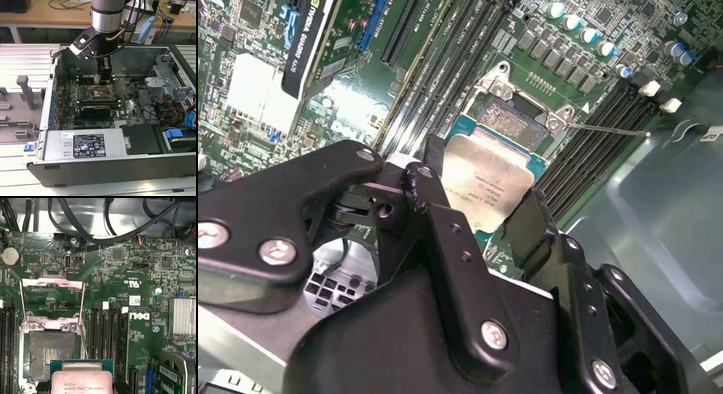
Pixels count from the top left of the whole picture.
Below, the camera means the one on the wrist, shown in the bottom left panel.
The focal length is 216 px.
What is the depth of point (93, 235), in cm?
25.8
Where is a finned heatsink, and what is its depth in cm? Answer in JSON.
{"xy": [190, 316], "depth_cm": 24.3}
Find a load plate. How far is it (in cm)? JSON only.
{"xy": [68, 284], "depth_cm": 20.3}
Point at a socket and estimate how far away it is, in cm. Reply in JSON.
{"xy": [52, 349], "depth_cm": 24.8}
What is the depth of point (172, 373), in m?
0.20
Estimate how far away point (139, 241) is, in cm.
23.4
